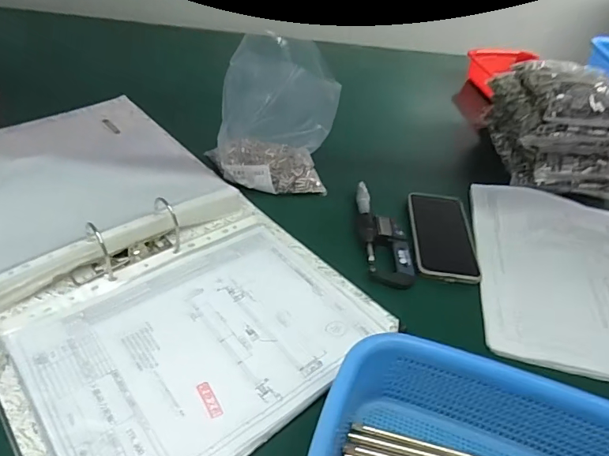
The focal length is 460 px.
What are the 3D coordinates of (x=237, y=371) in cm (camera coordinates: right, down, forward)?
(-6.1, 13.0, 41.0)

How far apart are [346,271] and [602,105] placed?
39.4 cm

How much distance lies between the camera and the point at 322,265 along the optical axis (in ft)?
1.74

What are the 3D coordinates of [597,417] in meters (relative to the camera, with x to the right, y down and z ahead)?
(0.226, 0.148, 0.375)

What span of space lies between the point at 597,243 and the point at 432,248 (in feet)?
0.69

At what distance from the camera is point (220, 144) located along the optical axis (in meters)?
0.61

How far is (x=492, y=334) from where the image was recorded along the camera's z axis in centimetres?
49.1

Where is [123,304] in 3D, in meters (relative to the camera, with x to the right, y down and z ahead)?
(-0.183, 0.078, 0.448)

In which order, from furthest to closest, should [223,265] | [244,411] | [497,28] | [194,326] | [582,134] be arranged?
[497,28] → [582,134] → [223,265] → [194,326] → [244,411]

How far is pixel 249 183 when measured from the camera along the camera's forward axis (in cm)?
62.5

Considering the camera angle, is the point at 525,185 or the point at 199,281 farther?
the point at 525,185

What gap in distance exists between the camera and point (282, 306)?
47.3 cm

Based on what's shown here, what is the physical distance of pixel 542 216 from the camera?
626 mm

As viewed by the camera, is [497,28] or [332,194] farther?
[497,28]

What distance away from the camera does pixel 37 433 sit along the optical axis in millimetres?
350

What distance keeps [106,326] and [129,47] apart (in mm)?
836

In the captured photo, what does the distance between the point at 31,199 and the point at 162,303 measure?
240 millimetres

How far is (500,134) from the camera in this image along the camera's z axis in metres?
0.76

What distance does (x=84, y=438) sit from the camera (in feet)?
1.13

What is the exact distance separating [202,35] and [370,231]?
80.4 cm

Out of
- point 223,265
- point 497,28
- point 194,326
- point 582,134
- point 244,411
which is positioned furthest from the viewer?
point 497,28

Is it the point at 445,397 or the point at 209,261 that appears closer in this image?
the point at 445,397

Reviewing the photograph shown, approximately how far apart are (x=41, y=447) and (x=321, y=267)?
1.045 ft
